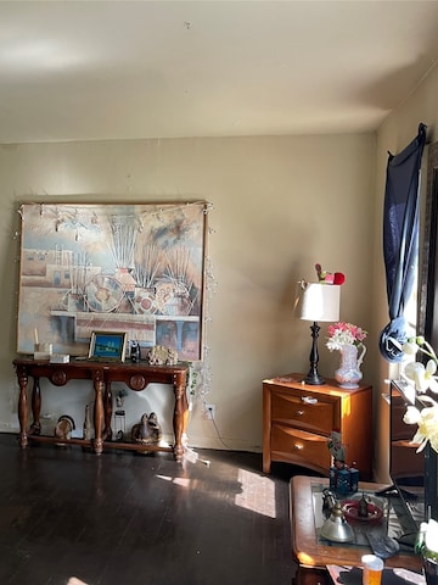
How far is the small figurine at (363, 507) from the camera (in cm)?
206.1
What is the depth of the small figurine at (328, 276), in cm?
386.7
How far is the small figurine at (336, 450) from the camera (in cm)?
241.4
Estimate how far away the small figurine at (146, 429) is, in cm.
430.9
